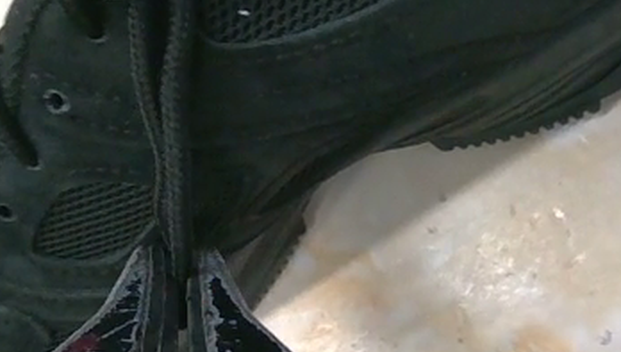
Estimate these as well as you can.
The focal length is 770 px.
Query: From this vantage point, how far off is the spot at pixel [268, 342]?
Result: Approximately 9.9 centimeters.
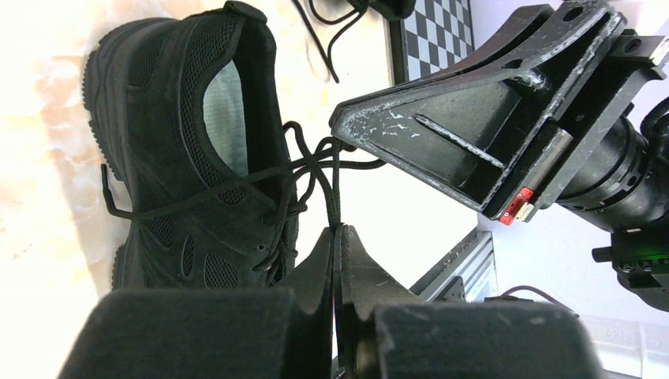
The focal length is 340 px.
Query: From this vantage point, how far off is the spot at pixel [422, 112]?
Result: Approximately 15.2 centimeters.
